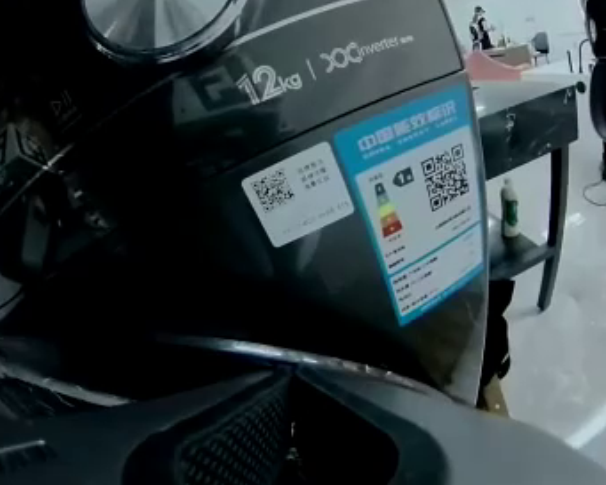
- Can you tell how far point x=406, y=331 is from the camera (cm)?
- 15.5 centimeters
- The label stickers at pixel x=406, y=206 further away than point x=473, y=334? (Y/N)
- N
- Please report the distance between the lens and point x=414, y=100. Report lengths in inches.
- 3.9 inches
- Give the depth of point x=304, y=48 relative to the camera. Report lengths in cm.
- 8.6 centimeters
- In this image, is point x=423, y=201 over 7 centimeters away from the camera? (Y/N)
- Y
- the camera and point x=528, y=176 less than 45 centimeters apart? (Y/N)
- N
